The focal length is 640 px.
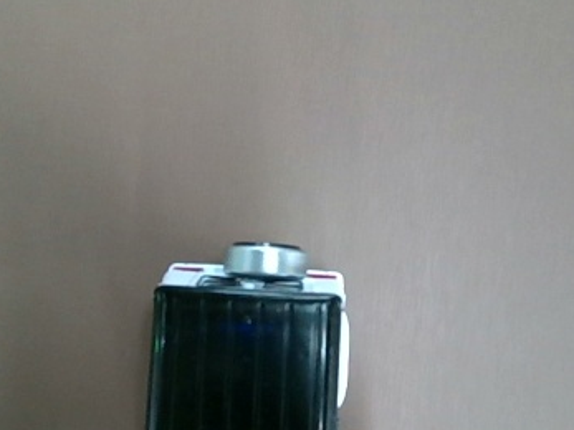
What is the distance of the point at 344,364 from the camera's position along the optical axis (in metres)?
0.154

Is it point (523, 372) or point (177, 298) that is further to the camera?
point (523, 372)

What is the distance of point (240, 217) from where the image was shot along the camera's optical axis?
19.1 cm

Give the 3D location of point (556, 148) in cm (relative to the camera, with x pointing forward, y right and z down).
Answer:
(19.6, 8.2, -2.0)

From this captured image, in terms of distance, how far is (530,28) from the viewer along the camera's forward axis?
20.0 cm

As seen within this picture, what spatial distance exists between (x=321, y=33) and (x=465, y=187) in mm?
64

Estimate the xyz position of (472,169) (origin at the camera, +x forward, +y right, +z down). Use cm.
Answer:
(19.5, 5.6, -1.4)

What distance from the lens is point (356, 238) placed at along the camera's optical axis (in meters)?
0.191

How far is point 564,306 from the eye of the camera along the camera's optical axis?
0.191 metres

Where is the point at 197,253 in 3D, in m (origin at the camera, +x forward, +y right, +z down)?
(0.189, -0.026, 0.012)

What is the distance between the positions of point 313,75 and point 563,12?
0.265 ft

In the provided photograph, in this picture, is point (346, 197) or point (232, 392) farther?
point (346, 197)

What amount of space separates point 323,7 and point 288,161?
0.049m

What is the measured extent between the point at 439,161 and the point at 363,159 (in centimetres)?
2.3

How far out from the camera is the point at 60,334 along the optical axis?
0.185 metres

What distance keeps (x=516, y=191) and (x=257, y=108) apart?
8.2 centimetres

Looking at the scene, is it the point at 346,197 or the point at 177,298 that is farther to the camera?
the point at 346,197

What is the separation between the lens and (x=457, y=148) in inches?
7.69

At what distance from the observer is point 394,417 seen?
18.6 centimetres

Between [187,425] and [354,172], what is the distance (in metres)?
0.091

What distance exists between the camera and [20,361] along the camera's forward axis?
184 mm
